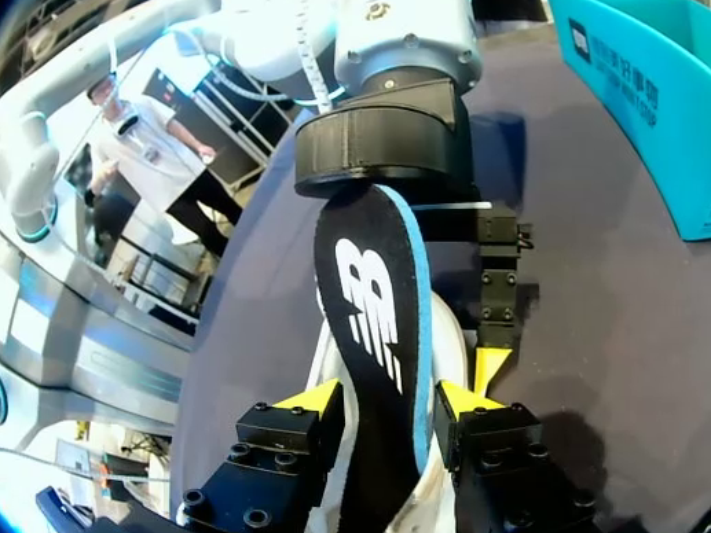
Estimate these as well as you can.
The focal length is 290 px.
Depth reading at the spot at pixel x=268, y=142 in millimetres? Tell me briefly.
Looks like 2656 mm.
Depth estimate for the spot at pixel x=553, y=153, please. [millimetres] Tell me briefly.
223 mm, roughly.
The spot at pixel x=248, y=458 or the spot at pixel x=513, y=214: which one is nearer the camera? Answer in a sentence.
The closer one is the spot at pixel x=248, y=458.
How much further away from here is the spot at pixel x=633, y=191 than the spot at pixel x=604, y=355 in millimetres? Tell me briefly.
By about 27 mm.
How far does the spot at pixel x=532, y=212 lie from the point of view of this shot in millimetres? Tell me briefly.
About 210 mm.
For the log: distance between the spot at pixel x=633, y=191 and the spot at pixel x=248, y=458 in millimetres? Tell me briefly.
Around 308 mm.
